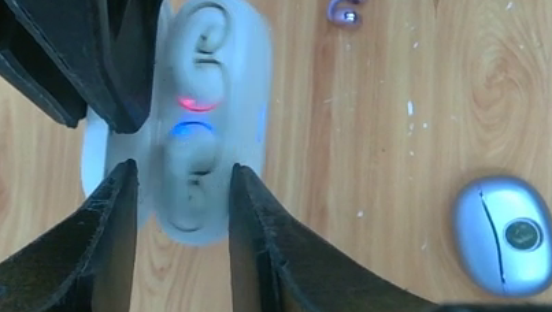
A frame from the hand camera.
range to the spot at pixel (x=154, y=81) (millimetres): 148
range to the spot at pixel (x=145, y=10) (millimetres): 131
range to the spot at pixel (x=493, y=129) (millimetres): 354
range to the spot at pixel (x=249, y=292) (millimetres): 102
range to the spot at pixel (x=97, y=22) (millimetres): 92
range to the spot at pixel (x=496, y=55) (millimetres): 355
